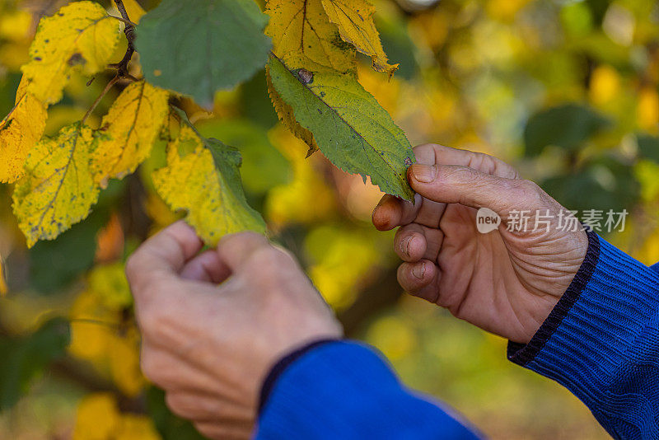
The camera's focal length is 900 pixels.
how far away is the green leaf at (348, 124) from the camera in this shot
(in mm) It's 463 mm away.
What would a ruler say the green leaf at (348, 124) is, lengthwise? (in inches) I'd guess 3.9 in.
